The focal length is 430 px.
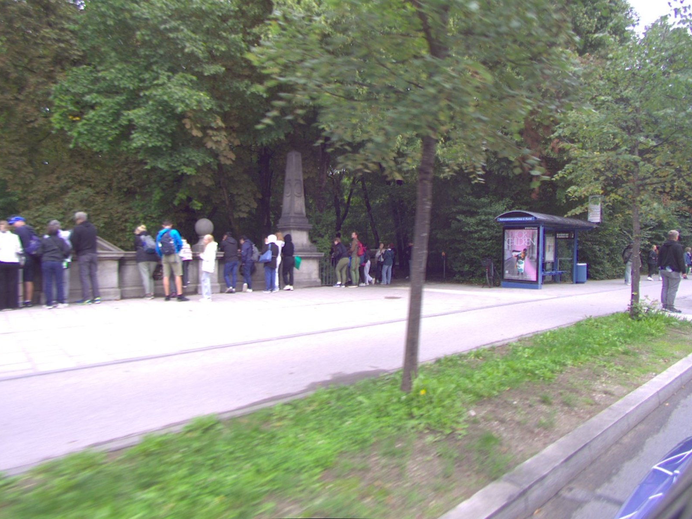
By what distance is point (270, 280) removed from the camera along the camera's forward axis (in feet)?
38.6

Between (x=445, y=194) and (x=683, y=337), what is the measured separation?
39.3 feet

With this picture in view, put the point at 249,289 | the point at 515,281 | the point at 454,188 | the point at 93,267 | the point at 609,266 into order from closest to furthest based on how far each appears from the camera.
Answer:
the point at 93,267, the point at 249,289, the point at 515,281, the point at 454,188, the point at 609,266

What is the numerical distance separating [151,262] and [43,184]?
27.5ft

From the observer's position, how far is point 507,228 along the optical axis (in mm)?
17196

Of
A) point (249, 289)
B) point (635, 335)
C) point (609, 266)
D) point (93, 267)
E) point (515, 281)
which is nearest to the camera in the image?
point (635, 335)

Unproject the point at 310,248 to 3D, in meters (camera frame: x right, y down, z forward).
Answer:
(-1.12, -0.33, 13.34)

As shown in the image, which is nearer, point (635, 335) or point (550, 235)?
point (635, 335)

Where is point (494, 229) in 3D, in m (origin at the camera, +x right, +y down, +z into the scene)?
(5.61, -1.11, 16.64)

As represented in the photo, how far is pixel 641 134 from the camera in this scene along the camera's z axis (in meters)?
7.58

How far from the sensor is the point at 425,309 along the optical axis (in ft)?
28.2

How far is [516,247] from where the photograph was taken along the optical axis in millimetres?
15579

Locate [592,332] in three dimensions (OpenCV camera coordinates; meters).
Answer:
(3.78, 1.09, 6.85)

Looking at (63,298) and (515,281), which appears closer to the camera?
(63,298)

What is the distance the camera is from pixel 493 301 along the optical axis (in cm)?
1016

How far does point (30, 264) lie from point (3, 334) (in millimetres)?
2731

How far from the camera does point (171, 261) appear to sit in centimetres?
953

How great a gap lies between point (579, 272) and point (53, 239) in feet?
61.6

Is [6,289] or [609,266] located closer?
[6,289]

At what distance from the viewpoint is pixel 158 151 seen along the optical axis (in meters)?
10.5

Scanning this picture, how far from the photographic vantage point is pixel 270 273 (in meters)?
11.7

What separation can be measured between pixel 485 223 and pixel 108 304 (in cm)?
1338

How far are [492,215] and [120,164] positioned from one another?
13901mm
